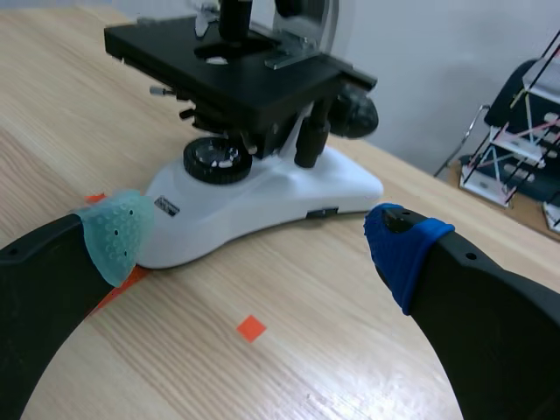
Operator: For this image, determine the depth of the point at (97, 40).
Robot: roughly 65.1 centimeters
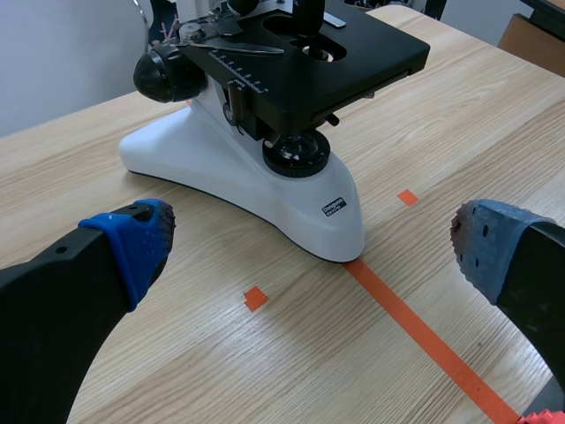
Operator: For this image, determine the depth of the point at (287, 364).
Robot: roughly 29.1 centimeters
